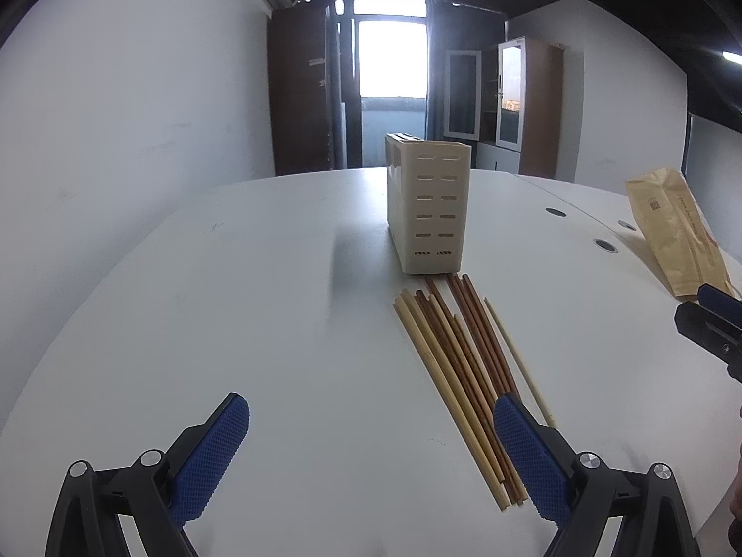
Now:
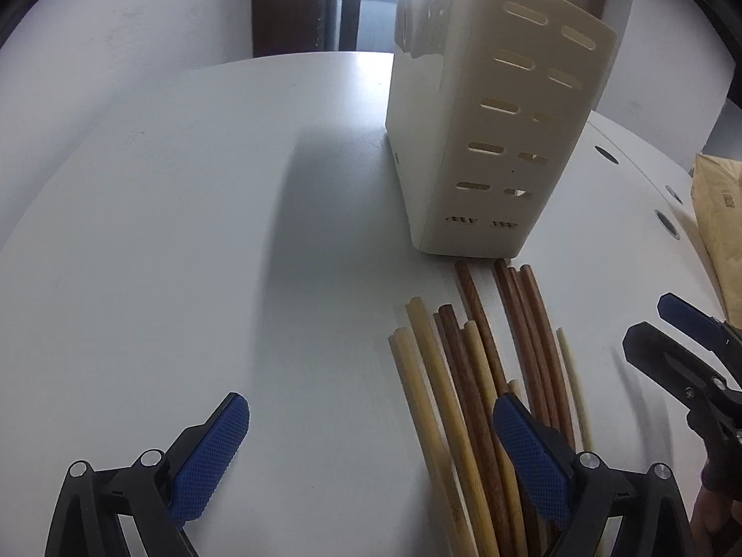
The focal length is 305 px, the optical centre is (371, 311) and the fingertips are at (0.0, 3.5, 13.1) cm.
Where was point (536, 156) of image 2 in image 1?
[449, 215]
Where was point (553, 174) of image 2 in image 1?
[460, 222]
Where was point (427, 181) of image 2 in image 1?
[404, 238]
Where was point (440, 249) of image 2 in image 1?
[415, 270]
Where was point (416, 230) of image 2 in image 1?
[403, 263]
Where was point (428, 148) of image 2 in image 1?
[402, 224]
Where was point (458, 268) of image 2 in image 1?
[426, 279]
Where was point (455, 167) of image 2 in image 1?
[412, 227]
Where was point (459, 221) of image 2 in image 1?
[422, 254]
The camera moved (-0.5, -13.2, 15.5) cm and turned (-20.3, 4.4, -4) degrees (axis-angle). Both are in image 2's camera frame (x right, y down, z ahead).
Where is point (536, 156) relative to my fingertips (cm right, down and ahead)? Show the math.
In image 1: (449, 215)
Lens distortion: too large to triangulate
Depth ≈ 11.3 cm
Right of the camera ≈ 7.7 cm
Down from the camera ≈ -7.2 cm
Offset = (right, down, depth) − fingertips = (7.7, -7.2, 11.3) − (0.0, 3.5, 13.1) = (7.7, -10.7, -1.8) cm
Would closing now pinch that exact spot? no
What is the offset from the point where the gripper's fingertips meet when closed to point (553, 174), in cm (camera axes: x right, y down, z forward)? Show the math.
In image 1: (460, 222)
Lens distortion: too large to triangulate
Depth ≈ 12.0 cm
Right of the camera ≈ 9.0 cm
Down from the camera ≈ -6.8 cm
Offset = (right, down, depth) − fingertips = (9.0, -6.8, 12.0) − (0.0, 3.5, 13.1) = (9.0, -10.3, -1.1) cm
Would closing now pinch that exact spot? no
